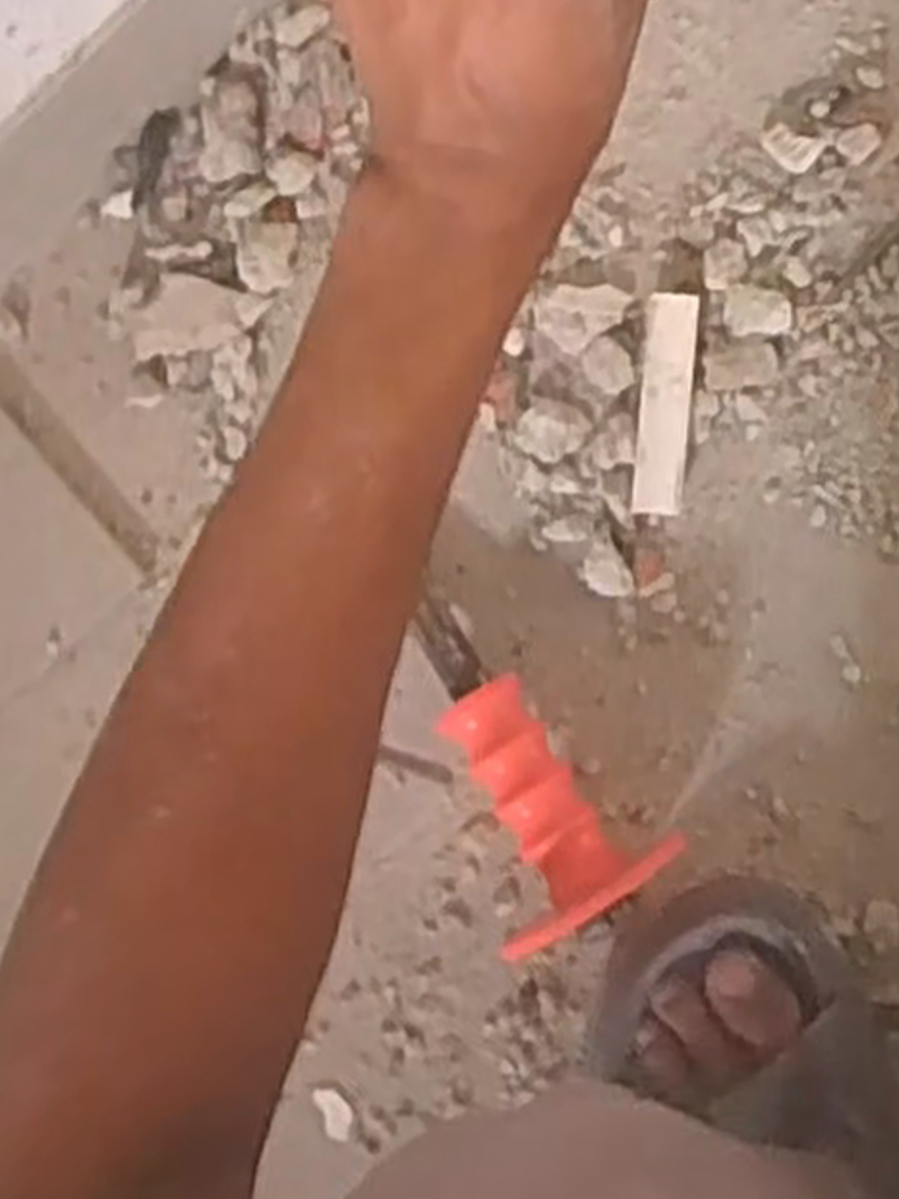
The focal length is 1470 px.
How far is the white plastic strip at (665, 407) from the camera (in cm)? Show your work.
Endpoints: (673, 292), (655, 520)
Real size ≈ 9.1 cm
Size in the image = √((673 − 655)² + (520 − 292)²) = 229 px
Depth = focal length × real size ÷ size in the image = 1470 × 9.1 ÷ 229 = 58.4 cm
